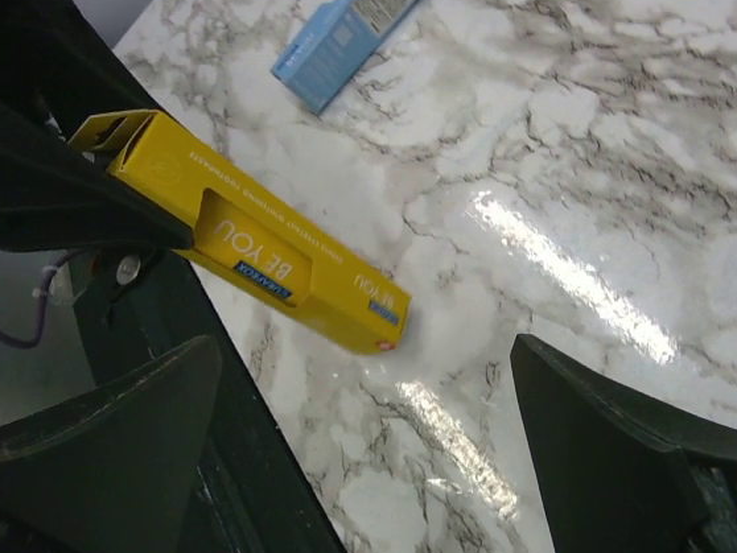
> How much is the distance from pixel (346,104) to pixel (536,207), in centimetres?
17.9 cm
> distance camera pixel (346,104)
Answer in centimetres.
About 39.3 cm from the camera.
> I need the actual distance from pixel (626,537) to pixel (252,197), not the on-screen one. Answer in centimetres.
About 19.8 cm.
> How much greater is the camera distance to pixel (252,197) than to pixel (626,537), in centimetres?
Around 15.8 cm, I think.
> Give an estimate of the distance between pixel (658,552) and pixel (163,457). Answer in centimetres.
approx 9.4 cm
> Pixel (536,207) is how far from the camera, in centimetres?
It's roughly 28.6 cm from the lens.
